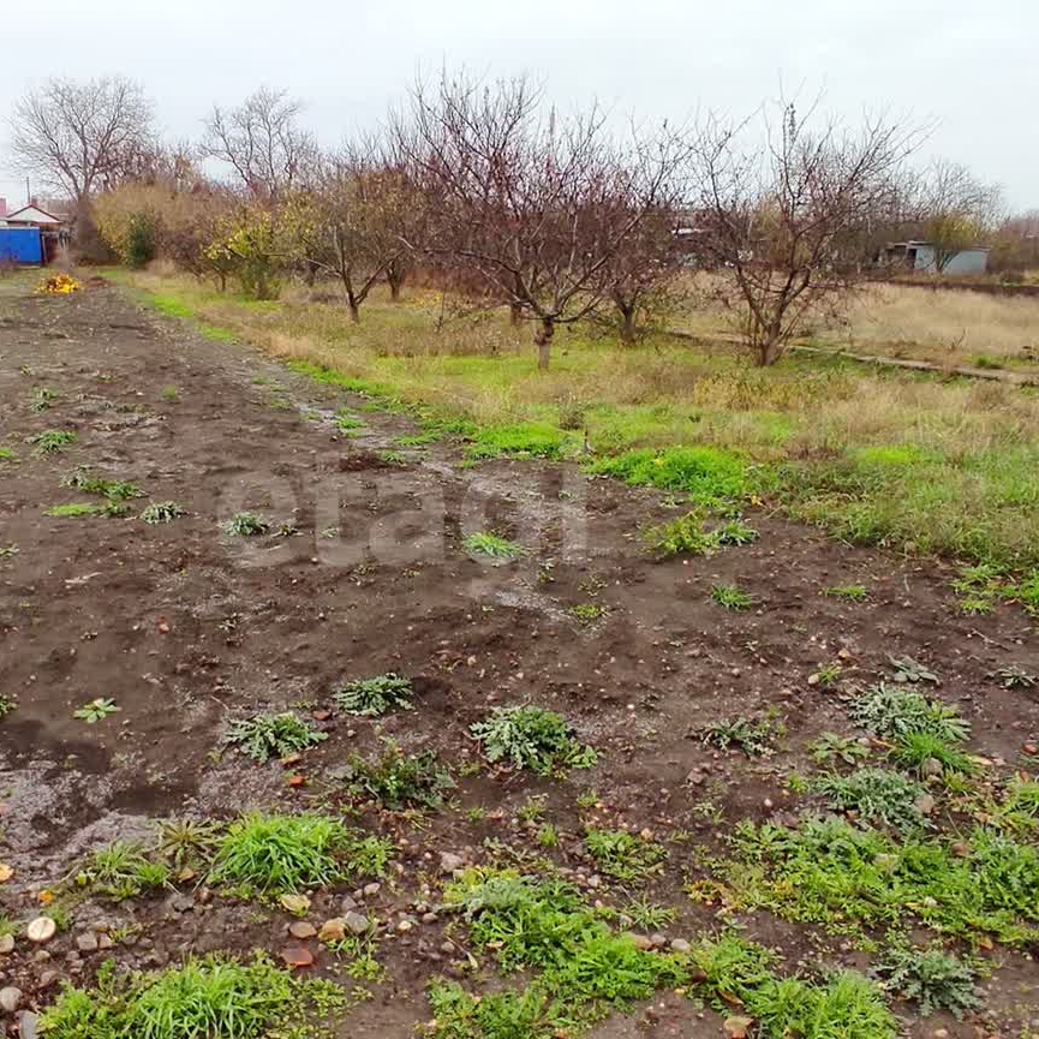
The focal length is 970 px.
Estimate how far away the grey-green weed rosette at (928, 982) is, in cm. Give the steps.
Edges: (875, 971), (977, 979)
True size ~ 25.7 cm
Apparent size = sqrt((977 - 875)**2 + (979 - 971)**2) = 102 px
Depth = focal length * true size / apparent size = 970 * 25.7 / 102 = 244.4 cm
